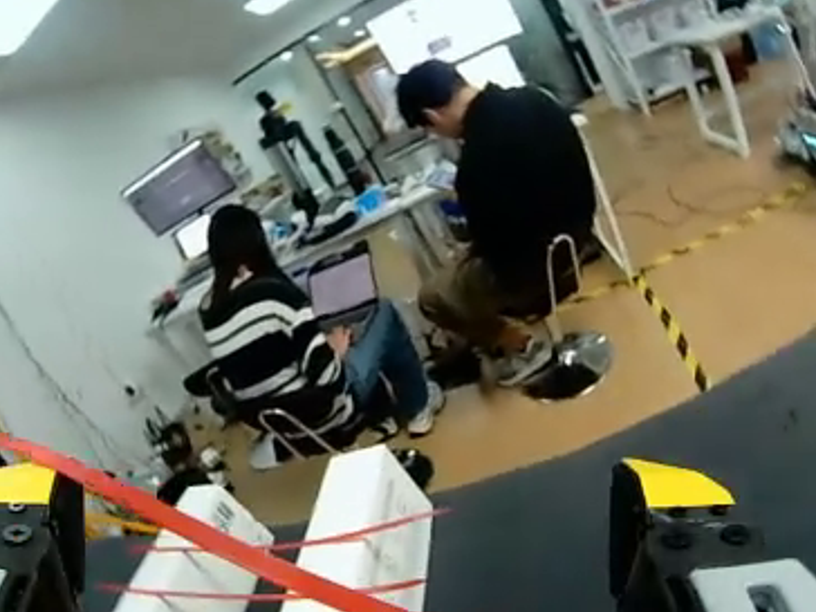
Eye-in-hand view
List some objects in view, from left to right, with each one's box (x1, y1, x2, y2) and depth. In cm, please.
- black computer monitor: [121, 141, 235, 235]; 242.8 cm
- white desk: [148, 184, 451, 372]; 226.3 cm
- black office chair: [184, 361, 399, 464]; 127.9 cm
- laptop: [300, 244, 379, 332]; 172.3 cm
- black office chair: [507, 233, 612, 401]; 155.9 cm
- white desk: [664, 7, 785, 157]; 172.8 cm

